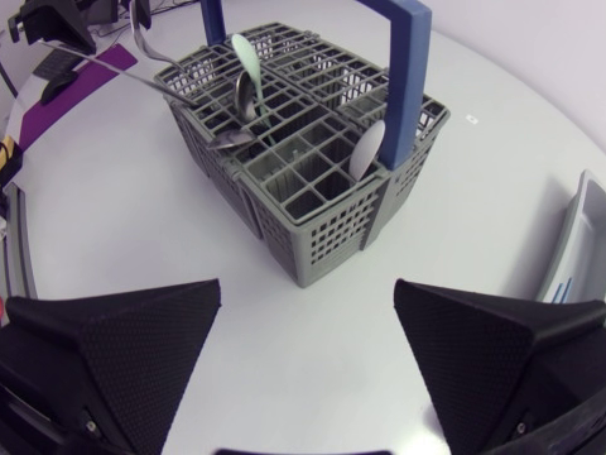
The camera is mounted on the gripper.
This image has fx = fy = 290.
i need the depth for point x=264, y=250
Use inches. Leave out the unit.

10.4

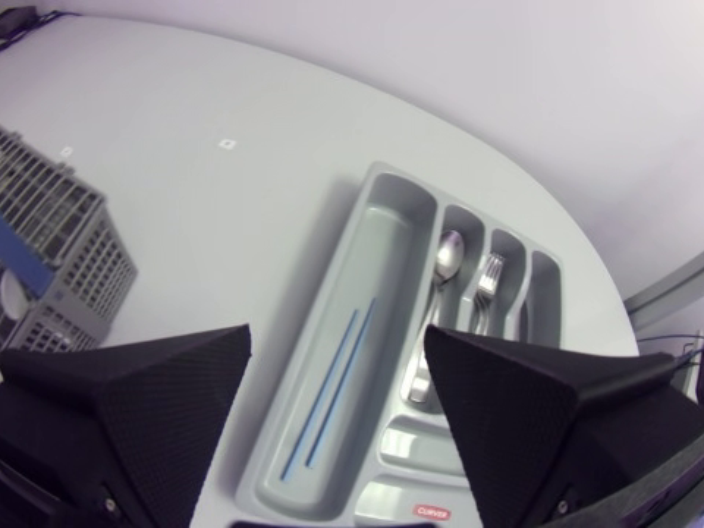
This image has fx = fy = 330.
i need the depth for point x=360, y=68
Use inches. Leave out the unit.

20.6

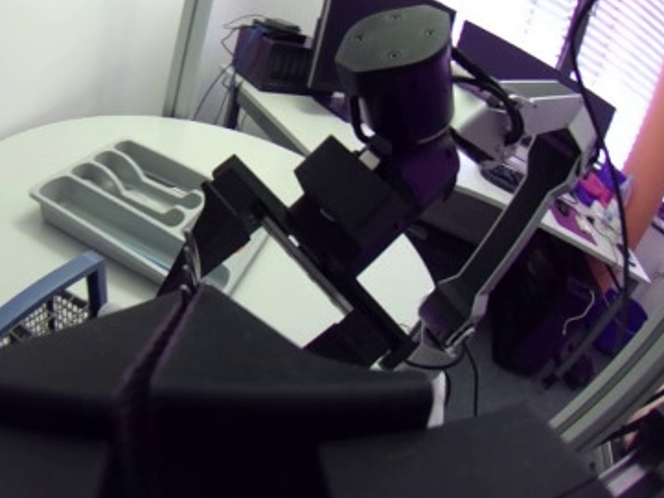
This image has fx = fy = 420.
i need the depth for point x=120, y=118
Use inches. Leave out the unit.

36.5

